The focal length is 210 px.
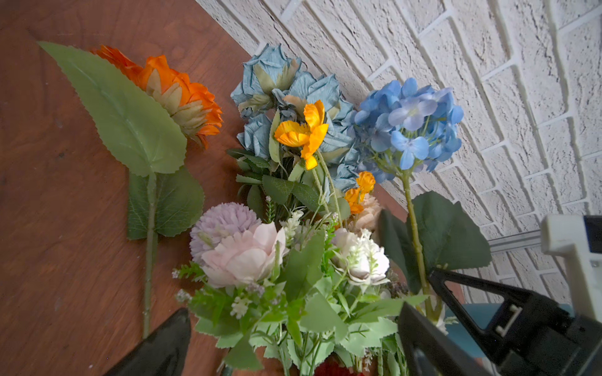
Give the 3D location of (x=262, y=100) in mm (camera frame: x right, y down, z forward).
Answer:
(-41, -109, 259)

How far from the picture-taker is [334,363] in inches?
9.53

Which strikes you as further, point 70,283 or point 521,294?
point 521,294

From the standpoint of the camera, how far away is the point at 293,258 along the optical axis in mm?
157

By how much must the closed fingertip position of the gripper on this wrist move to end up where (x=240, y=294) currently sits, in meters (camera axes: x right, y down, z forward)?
(-0.032, 0.004, 0.032)

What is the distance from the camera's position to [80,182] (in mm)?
161

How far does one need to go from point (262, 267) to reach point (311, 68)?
0.380 meters

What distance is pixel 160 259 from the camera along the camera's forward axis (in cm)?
17.7

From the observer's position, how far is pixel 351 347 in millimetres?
232

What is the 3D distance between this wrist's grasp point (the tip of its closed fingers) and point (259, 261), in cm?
4.5

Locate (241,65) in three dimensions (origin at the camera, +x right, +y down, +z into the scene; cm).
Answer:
(-8.8, -19.9, 34.3)

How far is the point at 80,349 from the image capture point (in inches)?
5.21

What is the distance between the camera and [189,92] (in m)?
0.173

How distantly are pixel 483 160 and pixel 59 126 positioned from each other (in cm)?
71.5

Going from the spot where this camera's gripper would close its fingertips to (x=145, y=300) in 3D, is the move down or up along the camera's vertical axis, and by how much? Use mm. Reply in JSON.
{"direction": "down", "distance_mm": 22}

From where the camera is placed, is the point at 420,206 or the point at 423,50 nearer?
the point at 420,206

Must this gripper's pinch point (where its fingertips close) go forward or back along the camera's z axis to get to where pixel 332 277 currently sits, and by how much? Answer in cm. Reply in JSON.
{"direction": "forward", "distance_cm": 6.8}

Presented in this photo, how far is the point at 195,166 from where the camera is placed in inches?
8.96

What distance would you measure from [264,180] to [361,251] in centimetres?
11.6

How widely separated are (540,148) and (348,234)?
1.893 feet

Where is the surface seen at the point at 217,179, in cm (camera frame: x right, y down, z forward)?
(-8.9, -1.7, 23.9)

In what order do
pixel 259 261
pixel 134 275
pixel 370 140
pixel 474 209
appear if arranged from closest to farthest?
pixel 259 261
pixel 134 275
pixel 370 140
pixel 474 209

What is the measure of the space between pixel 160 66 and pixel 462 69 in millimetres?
460

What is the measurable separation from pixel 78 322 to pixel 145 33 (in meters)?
0.278

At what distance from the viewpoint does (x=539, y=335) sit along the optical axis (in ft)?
0.546

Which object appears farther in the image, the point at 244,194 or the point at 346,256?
the point at 244,194

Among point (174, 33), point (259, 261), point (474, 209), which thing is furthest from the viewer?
point (474, 209)
